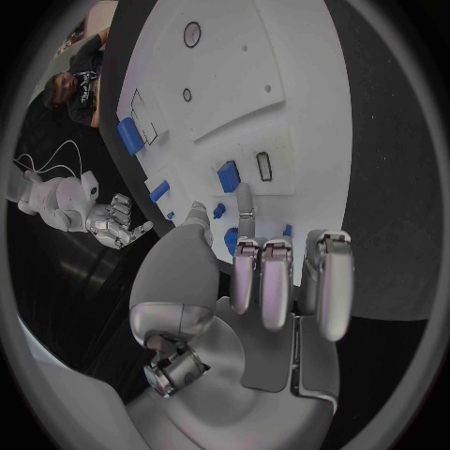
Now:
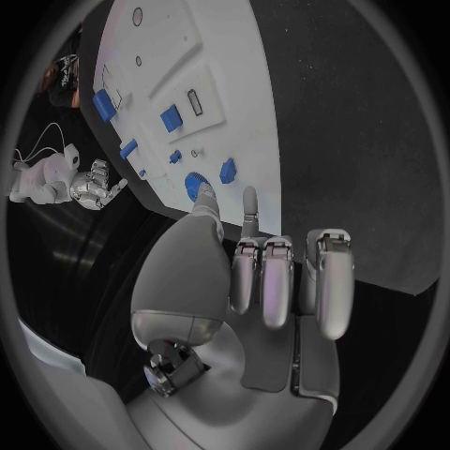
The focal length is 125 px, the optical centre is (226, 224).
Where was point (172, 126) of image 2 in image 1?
[231, 185]
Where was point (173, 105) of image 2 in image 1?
[232, 161]
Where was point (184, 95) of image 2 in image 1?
[251, 154]
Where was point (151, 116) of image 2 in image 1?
[194, 163]
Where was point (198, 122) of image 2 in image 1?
[262, 187]
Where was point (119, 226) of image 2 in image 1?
[132, 252]
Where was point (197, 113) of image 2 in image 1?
[263, 178]
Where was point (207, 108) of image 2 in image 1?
[279, 176]
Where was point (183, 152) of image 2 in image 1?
[229, 208]
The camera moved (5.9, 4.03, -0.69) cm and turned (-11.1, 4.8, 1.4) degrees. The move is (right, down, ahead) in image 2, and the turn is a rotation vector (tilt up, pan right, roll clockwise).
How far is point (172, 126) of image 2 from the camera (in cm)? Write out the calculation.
Match in image 1: (231, 185)
Lens distortion: too large to triangulate
Estimated depth ≈ 12.4 cm
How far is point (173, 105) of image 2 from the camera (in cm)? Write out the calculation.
Match in image 1: (232, 161)
Lens distortion: too large to triangulate
Estimated depth ≈ 11.8 cm
